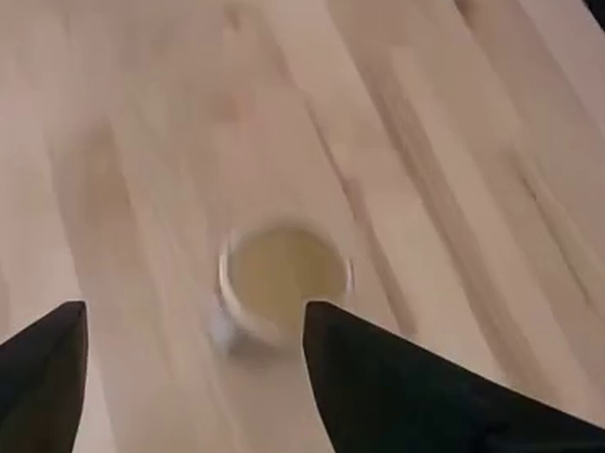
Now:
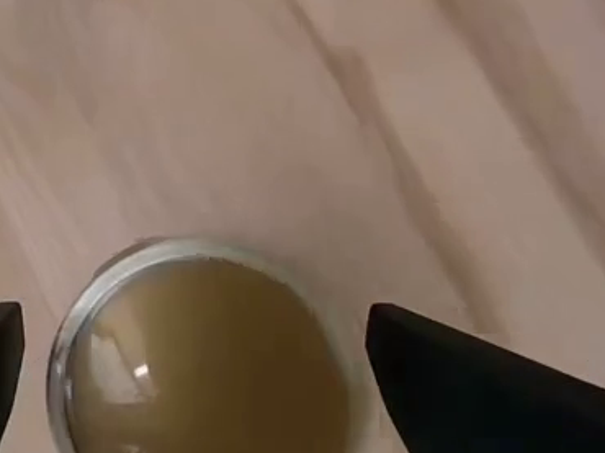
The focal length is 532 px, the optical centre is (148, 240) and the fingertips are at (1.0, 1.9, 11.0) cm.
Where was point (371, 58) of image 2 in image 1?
[365, 186]
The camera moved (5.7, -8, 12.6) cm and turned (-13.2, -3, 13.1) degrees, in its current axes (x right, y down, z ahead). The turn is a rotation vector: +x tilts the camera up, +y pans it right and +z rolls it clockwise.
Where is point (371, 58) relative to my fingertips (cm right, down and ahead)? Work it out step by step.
Match in image 1: (365, 186)
Lens distortion: small
Without the rotation = (365, 186) rotated by (13.2, 3, -13.1) degrees = (379, -2)
Parallax in y = -2 − 58 = -60 px
Pixels from centre = -2 − 240 = -242 px
Depth = (focal length × move down − pixels from centre × move ahead) / parallax = (532 × (-8) − (-242) × 12.6) / (-60) = (-4256 − (-3049.2)) / (-60) = -1206.8 / (-60) = 20.1 cm
Right of the camera ≈ 8.6 cm
Down from the camera ≈ -7.0 cm
Offset = (right, down, depth) − fingertips = (8.6, -7.0, 20.1) − (1.0, 1.9, 11.0) = (7.6, -8.9, 9.1) cm
Between the fingers? no
